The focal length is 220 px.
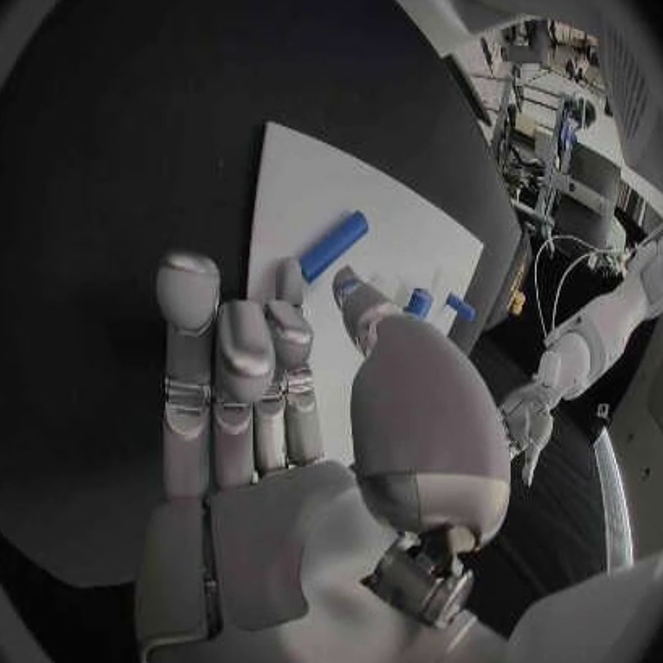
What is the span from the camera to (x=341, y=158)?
0.12m

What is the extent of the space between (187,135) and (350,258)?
125 mm

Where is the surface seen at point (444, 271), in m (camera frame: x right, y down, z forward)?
(0.149, -0.063, 0.264)

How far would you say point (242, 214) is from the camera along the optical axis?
0.11m

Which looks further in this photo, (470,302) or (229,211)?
(470,302)

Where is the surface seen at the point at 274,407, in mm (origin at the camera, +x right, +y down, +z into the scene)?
(-27, 30, 102)

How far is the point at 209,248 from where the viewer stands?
0.349 feet

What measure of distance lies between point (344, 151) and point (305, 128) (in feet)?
0.10

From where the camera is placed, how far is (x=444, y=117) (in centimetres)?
15.4

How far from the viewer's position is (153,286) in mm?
95

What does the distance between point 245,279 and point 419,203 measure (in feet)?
0.52

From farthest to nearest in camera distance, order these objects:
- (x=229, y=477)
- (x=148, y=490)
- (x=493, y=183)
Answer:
(x=493, y=183) > (x=148, y=490) > (x=229, y=477)

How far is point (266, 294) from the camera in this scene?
13.4 cm

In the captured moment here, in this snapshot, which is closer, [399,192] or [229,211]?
[229,211]

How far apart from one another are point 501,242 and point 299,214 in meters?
0.51

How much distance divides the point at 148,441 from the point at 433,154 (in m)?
0.32

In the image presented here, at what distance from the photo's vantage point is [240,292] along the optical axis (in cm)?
12.9

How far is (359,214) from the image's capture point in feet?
0.46

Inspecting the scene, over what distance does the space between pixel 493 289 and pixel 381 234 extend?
0.54 m

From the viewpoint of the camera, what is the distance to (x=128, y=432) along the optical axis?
114 mm

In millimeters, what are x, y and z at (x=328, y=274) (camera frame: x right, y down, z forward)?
(-2, -33, 158)

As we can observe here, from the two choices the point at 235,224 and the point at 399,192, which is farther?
the point at 399,192

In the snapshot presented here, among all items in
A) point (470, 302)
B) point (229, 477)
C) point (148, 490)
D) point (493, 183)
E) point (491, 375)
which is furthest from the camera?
point (491, 375)
